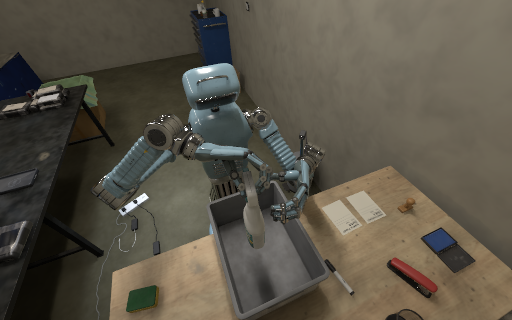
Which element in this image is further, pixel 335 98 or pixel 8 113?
pixel 8 113

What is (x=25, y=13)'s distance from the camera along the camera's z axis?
3594 mm

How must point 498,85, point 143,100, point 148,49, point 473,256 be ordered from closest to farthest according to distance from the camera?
point 498,85 → point 473,256 → point 143,100 → point 148,49

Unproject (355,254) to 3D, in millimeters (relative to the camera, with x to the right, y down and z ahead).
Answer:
(395, 375, 847)

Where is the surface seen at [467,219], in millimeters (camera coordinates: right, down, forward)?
(936, 263, 945)

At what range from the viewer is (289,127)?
7.876 ft

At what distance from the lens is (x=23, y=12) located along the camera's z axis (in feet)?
11.742

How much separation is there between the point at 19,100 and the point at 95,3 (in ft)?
9.398

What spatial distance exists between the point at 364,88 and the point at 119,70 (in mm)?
4932

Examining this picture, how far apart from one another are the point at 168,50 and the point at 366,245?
17.468 ft

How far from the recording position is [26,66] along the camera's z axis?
3534 millimetres

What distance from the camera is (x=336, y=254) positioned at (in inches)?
33.47

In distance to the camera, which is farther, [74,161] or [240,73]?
[240,73]

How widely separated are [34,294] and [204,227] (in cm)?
130.8

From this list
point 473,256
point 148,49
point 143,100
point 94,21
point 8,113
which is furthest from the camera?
point 148,49

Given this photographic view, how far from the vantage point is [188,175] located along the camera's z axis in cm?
236.1

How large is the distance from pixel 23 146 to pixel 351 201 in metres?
2.291

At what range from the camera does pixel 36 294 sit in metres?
1.606

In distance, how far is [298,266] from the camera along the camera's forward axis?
2.696 feet

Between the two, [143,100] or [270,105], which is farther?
[143,100]

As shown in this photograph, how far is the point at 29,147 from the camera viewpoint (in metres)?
1.587

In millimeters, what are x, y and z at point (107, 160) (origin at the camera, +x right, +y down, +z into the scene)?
(-1796, 6, 2582)

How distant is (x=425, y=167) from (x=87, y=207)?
9.083ft
